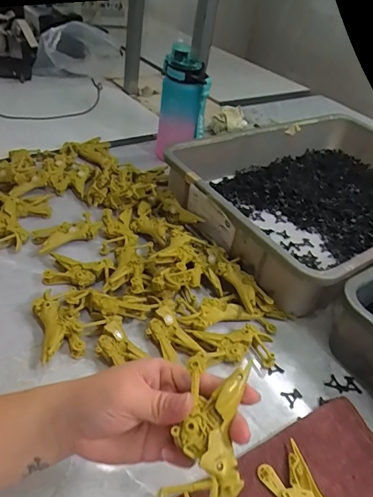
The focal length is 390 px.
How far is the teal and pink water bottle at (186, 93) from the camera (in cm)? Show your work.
Opposite edges: (173, 43), (162, 159)
True size ≈ 22.7 cm
Apparent size = sqrt((173 - 162)^2 + (159 - 43)^2) = 117 px
Distance = focal length * true size / apparent size = 390 * 22.7 / 117 = 75.7 cm
